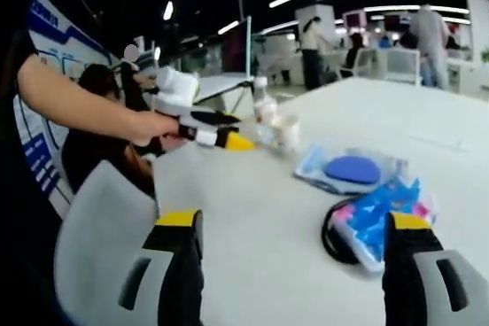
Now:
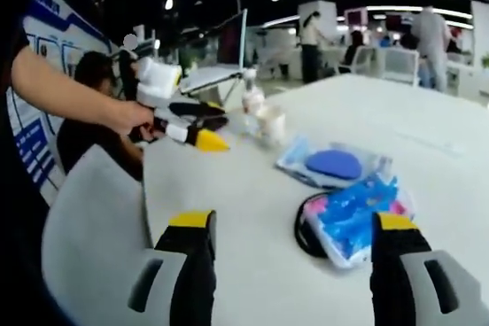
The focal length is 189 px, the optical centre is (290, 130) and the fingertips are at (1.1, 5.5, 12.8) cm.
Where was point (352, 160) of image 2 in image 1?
[369, 165]
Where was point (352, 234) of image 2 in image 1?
[380, 238]
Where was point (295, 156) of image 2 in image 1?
[312, 164]
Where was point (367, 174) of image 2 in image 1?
[387, 177]
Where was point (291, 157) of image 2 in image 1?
[308, 165]
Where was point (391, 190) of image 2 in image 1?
[415, 193]
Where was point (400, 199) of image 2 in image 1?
[422, 201]
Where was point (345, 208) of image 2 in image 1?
[372, 213]
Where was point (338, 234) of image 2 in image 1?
[367, 239]
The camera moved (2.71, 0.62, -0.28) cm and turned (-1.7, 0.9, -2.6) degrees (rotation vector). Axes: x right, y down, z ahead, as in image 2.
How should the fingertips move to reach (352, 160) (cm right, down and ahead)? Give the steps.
In image 1: (369, 165)
Lens distortion: too large to triangulate
Depth by eye ≈ 34.7 cm
Right of the camera ≈ 11.8 cm
Down from the camera ≈ 5.8 cm
From the fingertips = (right, down, depth) − fingertips = (11.8, 5.8, 34.7) − (1.1, 5.5, 12.8) = (10.7, 0.3, 21.9) cm
Between the fingers? no
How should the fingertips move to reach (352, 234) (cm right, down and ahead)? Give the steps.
In image 1: (380, 238)
Lens distortion: too large to triangulate
Depth by eye ≈ 18.7 cm
Right of the camera ≈ 7.1 cm
Down from the camera ≈ 12.0 cm
From the fingertips = (right, down, depth) − fingertips = (7.1, 12.0, 18.7) − (1.1, 5.5, 12.8) = (6.0, 6.5, 5.9) cm
Between the fingers? no
